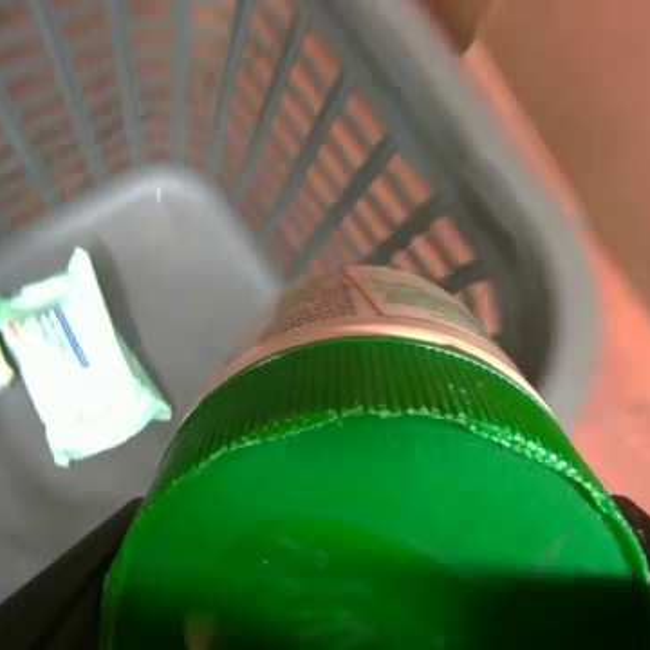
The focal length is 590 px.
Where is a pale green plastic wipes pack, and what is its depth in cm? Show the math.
Position in the image: (96, 396)
Endpoints: (34, 284), (117, 442)
Size in pixels = √((117 - 34)² + (442 - 284)²) = 178 px
Physical size ≈ 12.3 cm
Distance from the camera = focal length · physical size / size in pixels = 590 · 12.3 / 178 = 40.8 cm
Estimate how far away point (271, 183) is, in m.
0.38
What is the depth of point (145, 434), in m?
0.41
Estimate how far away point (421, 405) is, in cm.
6.6
